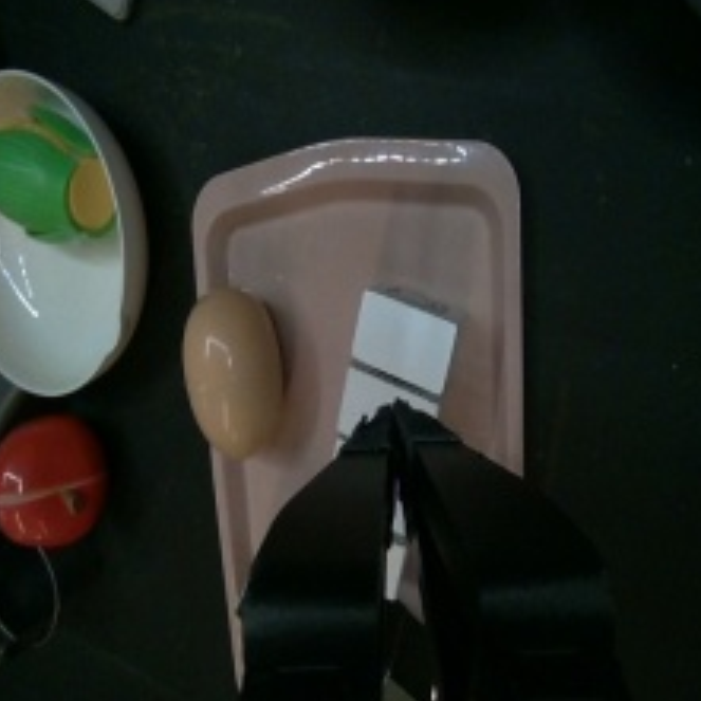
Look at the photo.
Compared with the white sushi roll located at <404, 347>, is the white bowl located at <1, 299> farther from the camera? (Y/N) Y.
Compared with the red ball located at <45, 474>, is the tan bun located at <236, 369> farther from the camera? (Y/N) N.
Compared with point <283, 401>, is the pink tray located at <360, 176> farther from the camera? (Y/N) N.
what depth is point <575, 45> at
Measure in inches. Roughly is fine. It's roughly 8 inches from the lens.
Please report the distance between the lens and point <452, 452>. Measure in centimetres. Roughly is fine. I'd say 11 centimetres.
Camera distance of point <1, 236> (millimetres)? 287 millimetres from the camera.
